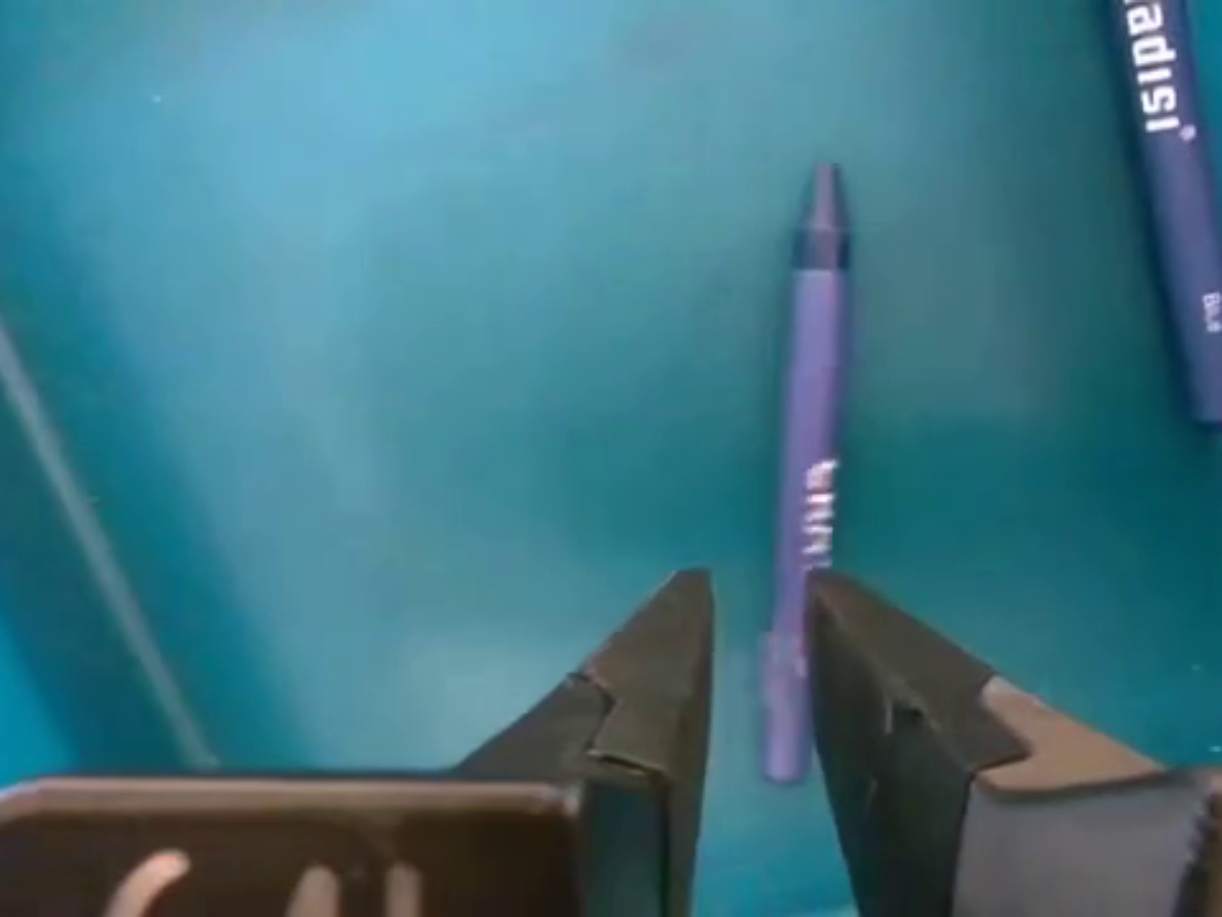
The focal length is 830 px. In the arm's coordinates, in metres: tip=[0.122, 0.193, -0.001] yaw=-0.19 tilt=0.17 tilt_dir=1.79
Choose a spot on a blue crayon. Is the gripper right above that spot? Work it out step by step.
Blue crayon: at (1162, 80)
Where the gripper would land: (770, 577)
Error right in the image ~ 0.045 m
Error up in the image ~ 0.066 m
Image right, in the arm's axes = (cos(yaw), sin(yaw)) = (cos(-0.19), sin(-0.19)) = (0.982, -0.189)
Image up, in the arm's axes = (-sin(yaw), cos(yaw)) = (0.189, 0.982)
Move = error right * image right + error up * image up = 0.045 * (0.982, -0.189) + 0.066 * (0.189, 0.982) = (0.057, 0.056) m
New position = tip + move = (0.122, 0.193) + (0.057, 0.056) = (0.179, 0.249) m
Distance to move = sqrt(0.057**2 + 0.056**2) = 0.080 m
Lined up (within 0.02 m)? 0.080 >= 0.02, so no
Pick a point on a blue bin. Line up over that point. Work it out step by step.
Blue bin: at (329, 263)
Where the gripper would land: (770, 577)
Error right in the image ~ -0.064 m
Error up in the image ~ 0.046 m
Image right, in the arm's axes = (cos(yaw), sin(yaw)) = (cos(-0.19), sin(-0.19)) = (0.982, -0.189)
Image up, in the arm's axes = (-sin(yaw), cos(yaw)) = (0.189, 0.982)
Move = error right * image right + error up * image up = -0.064 * (0.982, -0.189) + 0.046 * (0.189, 0.982) = (-0.054, 0.057) m
New position = tip + move = (0.122, 0.193) + (-0.054, 0.057) = (0.068, 0.250) m
Distance to move = sqrt((-0.054)**2 + 0.057**2) = 0.079 m
Lined up before moving (within 0.02 m)? 0.079 >= 0.02, so no
